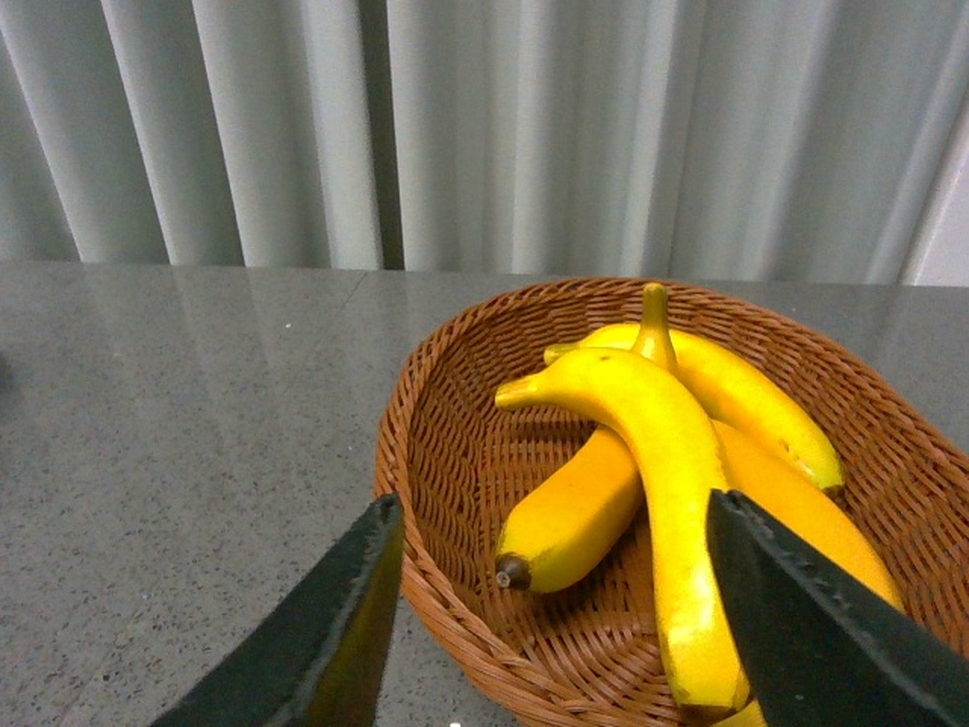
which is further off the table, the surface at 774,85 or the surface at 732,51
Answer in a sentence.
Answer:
Of the surface at 774,85 and the surface at 732,51, the surface at 732,51 is higher.
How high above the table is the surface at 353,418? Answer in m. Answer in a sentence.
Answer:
Measured up from the table, the surface at 353,418 is at 0.000 m.
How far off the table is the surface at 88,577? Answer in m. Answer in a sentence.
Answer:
Measured up from the table, the surface at 88,577 is at 0.000 m.
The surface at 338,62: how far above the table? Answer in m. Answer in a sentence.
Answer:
The surface at 338,62 is 0.196 m above the table.
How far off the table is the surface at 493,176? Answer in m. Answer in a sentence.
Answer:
Relative to the table, the height of the surface at 493,176 is 0.089 m.
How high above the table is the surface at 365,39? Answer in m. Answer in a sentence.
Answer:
The surface at 365,39 is 0.214 m above the table.
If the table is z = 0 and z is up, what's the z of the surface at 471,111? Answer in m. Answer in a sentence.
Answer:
The surface at 471,111 is 0.151 m above the table.
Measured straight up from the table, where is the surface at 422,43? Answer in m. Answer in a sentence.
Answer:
Relative to the table, the height of the surface at 422,43 is 0.212 m.
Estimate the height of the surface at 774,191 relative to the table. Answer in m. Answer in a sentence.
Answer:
Measured up from the table, the surface at 774,191 is at 0.084 m.
